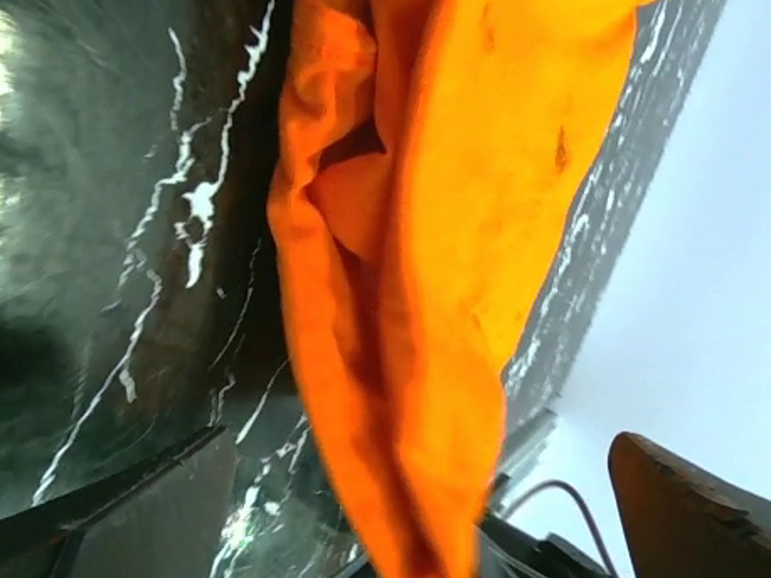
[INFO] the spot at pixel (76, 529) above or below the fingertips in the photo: Below.
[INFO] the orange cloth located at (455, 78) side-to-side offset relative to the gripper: Right by 8 millimetres.
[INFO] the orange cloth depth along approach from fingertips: 73 millimetres.
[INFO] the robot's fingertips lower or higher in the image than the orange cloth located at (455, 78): Lower.
